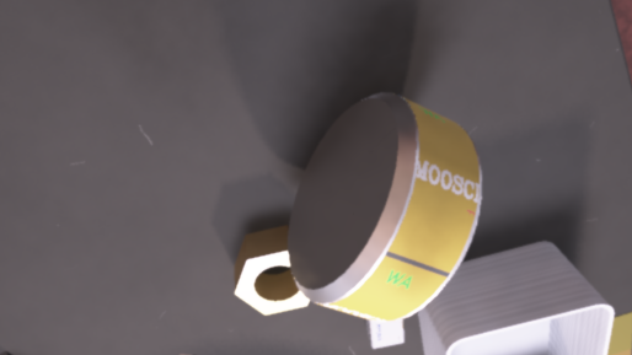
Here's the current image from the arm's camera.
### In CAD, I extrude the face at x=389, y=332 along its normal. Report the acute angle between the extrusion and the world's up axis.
0°

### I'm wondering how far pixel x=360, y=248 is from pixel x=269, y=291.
11 centimetres

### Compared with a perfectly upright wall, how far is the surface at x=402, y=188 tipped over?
35°

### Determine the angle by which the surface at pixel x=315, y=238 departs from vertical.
0°

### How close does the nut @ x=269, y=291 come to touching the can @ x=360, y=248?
1 centimetre

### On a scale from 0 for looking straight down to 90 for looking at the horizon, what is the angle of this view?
33°

